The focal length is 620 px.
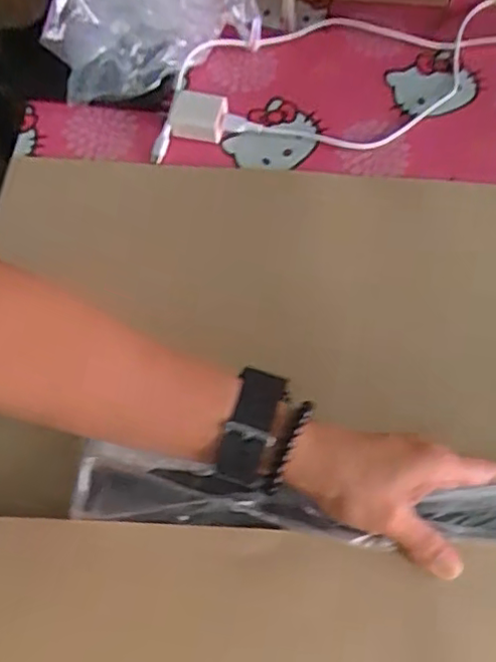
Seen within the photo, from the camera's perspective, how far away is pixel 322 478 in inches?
12.64

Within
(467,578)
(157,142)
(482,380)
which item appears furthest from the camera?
(157,142)

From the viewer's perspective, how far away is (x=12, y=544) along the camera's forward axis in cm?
35.4

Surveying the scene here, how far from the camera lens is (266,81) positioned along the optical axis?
59.5 centimetres

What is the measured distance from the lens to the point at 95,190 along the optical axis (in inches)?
22.46

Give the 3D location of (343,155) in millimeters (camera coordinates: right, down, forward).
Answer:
(82, -145, 545)

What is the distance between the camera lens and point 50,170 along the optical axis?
0.56 metres

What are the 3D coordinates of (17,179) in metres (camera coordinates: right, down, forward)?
(-0.195, -0.125, 0.572)

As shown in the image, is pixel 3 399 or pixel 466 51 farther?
pixel 466 51

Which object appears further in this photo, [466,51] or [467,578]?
[466,51]

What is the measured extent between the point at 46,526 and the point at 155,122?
0.36 m

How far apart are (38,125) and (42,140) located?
0.62 inches

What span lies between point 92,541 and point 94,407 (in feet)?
0.29

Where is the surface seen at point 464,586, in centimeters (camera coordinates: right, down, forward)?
(12.1, 14.3, 32.1)

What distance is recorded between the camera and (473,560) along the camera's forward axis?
1.059 feet

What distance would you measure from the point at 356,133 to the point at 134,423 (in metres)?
0.37

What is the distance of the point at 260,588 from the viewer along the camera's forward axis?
0.34 meters

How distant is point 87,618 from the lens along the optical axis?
349 millimetres

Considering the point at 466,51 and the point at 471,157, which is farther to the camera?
the point at 466,51

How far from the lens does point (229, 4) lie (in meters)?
0.55

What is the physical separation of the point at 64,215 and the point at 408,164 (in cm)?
30.5

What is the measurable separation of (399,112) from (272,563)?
1.359 ft

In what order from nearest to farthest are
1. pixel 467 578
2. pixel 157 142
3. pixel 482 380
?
pixel 467 578 → pixel 482 380 → pixel 157 142
